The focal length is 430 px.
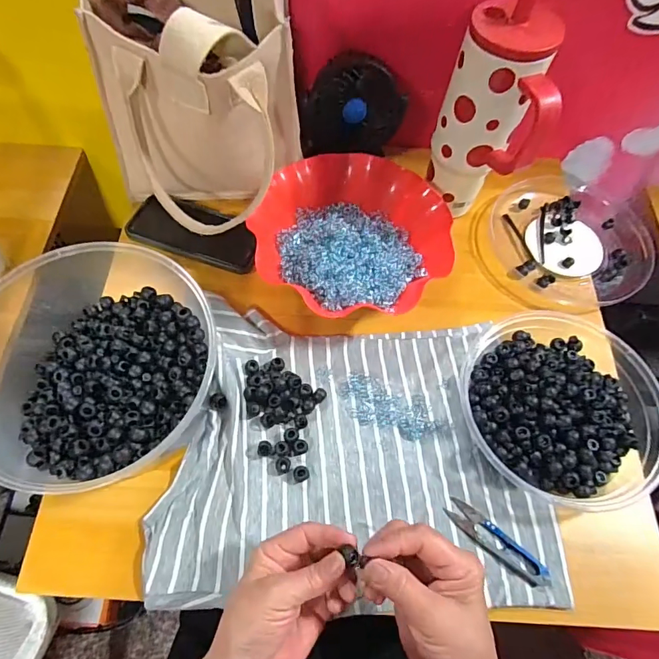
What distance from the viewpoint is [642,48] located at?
54.2cm

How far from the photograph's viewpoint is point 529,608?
0.377 meters

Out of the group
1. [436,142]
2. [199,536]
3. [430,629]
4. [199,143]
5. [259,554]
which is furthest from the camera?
[436,142]

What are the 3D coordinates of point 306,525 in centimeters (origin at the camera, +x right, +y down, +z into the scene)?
(-1.9, 15.7, 33.4)

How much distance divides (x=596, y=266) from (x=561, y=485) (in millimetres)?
304

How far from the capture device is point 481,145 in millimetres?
495

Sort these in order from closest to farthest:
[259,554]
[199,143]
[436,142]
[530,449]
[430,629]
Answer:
[430,629] < [259,554] < [530,449] < [199,143] < [436,142]

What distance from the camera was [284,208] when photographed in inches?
21.10

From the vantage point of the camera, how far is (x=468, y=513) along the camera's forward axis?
16.26 inches

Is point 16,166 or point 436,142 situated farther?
point 16,166

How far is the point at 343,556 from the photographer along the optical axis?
0.308 m

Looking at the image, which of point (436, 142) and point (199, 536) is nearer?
point (199, 536)

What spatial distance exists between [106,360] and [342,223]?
0.298m

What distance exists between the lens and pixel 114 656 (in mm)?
761

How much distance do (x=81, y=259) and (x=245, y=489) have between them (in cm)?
43.5

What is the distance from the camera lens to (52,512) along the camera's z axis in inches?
15.15

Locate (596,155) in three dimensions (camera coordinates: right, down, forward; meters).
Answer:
(0.387, -0.249, 0.668)

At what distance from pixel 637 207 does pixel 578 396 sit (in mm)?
441

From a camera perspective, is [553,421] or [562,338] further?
[562,338]

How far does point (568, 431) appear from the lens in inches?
16.72

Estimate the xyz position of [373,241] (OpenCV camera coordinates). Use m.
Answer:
(0.050, -0.100, 0.513)

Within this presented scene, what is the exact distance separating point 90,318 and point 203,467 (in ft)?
0.654

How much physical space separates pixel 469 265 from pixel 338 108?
0.250 meters
